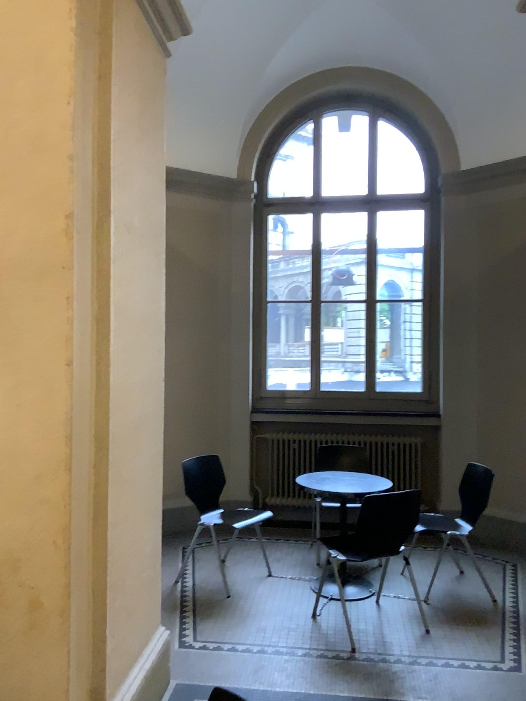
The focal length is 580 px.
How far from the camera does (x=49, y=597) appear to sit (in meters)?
1.91

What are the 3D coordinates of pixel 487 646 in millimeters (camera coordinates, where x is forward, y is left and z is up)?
(3156, -1210, -1612)

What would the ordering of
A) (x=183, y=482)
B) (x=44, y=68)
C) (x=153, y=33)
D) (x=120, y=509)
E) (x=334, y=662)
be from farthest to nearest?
(x=183, y=482)
(x=334, y=662)
(x=153, y=33)
(x=120, y=509)
(x=44, y=68)

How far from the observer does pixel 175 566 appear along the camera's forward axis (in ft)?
13.3

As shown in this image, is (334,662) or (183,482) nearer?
(334,662)

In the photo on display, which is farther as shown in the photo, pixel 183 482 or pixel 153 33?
pixel 183 482

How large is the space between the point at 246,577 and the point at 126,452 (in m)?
2.16

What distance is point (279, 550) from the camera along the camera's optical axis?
4613mm

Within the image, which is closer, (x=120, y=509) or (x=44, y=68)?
(x=44, y=68)

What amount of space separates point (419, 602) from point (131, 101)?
129 inches

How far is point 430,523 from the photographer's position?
386cm

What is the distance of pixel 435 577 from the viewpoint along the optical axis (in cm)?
404

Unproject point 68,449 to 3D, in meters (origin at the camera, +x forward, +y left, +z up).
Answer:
(1.92, 0.65, -0.33)

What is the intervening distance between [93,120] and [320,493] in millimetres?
2649

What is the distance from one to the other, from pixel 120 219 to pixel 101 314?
40 centimetres

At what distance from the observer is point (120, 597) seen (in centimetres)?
228

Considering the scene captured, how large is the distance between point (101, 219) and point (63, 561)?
1.19 meters

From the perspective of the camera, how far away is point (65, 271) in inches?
75.5

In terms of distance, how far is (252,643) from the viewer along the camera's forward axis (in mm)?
3156

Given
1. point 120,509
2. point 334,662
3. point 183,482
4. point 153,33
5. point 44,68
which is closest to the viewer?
point 44,68

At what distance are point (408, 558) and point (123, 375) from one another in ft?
10.0

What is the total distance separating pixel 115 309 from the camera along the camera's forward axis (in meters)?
2.19

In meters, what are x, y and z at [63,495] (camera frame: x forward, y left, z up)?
(1.92, 0.66, -0.48)
